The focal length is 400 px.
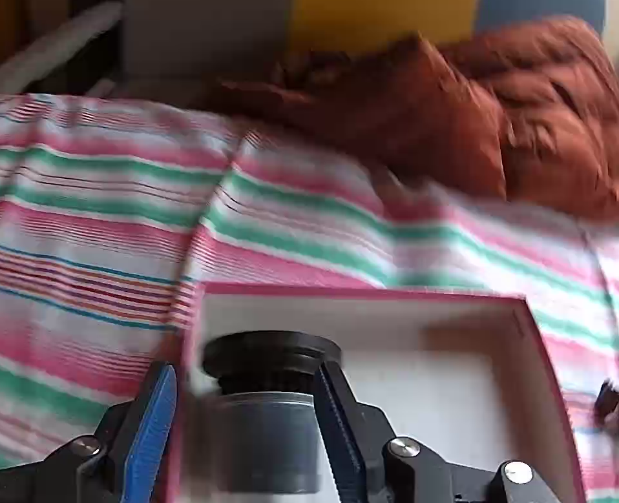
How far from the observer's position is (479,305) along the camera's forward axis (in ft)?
0.691

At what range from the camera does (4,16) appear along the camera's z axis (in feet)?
2.488

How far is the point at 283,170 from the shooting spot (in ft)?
0.984

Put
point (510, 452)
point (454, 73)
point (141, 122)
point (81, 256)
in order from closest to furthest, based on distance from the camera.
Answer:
point (510, 452)
point (81, 256)
point (454, 73)
point (141, 122)

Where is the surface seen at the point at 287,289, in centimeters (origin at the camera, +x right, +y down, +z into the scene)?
(-1.0, 1.8, 19.0)

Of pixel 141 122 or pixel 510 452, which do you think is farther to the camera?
pixel 141 122

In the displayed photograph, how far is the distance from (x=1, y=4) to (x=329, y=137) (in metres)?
1.170

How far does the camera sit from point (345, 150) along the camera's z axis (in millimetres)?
327

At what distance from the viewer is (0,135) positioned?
28.1 cm

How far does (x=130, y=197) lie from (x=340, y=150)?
0.573 ft

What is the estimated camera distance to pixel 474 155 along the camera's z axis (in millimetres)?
304

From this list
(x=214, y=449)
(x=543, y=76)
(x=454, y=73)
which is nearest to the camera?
(x=214, y=449)

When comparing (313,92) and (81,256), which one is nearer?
(81,256)

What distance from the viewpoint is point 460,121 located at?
0.289 metres

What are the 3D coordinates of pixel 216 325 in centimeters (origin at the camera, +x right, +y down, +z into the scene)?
(-4.5, 3.6, 18.9)

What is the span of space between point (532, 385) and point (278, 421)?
0.502 ft

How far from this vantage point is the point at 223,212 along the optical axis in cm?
25.0

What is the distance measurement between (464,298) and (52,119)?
14.64 inches

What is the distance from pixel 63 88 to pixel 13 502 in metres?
1.042

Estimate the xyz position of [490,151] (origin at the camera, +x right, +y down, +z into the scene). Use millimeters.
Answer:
(156, -84, 307)

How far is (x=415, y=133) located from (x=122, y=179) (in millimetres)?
227

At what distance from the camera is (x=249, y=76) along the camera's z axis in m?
0.803

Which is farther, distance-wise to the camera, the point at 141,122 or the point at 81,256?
the point at 141,122
